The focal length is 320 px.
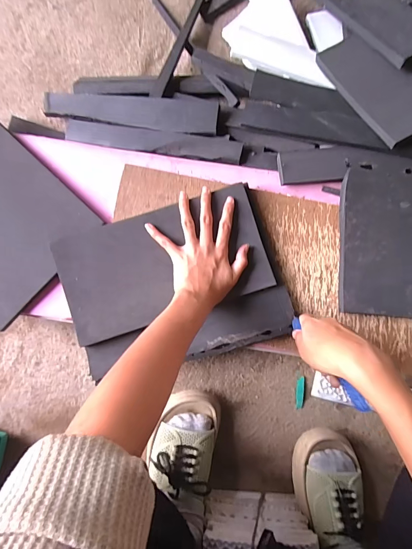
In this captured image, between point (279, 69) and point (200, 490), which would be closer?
point (200, 490)

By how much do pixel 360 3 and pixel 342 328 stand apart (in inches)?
18.84

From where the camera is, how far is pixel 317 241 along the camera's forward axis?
475mm

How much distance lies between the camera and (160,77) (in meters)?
0.51

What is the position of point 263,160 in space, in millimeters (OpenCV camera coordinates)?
(88, -175, 492)

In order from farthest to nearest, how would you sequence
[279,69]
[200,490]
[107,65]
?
[107,65] → [279,69] → [200,490]

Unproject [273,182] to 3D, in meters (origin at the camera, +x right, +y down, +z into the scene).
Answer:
(0.103, -0.140, 0.490)

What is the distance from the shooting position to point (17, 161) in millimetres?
484

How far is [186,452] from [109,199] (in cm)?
39.4

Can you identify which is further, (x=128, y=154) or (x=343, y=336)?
(x=128, y=154)

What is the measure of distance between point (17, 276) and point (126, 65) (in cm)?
39.8

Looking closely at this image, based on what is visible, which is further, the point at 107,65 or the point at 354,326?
the point at 107,65

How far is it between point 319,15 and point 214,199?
35.9cm

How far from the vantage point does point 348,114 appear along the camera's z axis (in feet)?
1.49

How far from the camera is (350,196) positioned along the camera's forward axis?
46.0 cm

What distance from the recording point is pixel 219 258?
42.6cm

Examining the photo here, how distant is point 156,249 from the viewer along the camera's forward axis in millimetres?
443

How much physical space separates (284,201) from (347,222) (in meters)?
0.09

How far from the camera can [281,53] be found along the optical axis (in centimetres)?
49.1

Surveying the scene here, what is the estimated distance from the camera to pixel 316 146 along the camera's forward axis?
0.50 m

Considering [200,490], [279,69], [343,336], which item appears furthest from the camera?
[279,69]

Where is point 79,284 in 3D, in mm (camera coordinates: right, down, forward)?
(-177, 14, 447)

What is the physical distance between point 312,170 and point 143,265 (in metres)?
0.29
